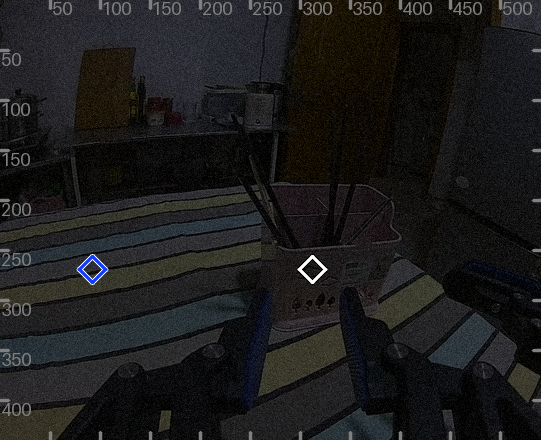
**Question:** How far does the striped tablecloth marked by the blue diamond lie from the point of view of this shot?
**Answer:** About 369 mm from the camera.

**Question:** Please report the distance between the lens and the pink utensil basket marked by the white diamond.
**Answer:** 283 mm.

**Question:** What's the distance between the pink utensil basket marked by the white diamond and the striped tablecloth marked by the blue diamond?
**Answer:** 325 mm

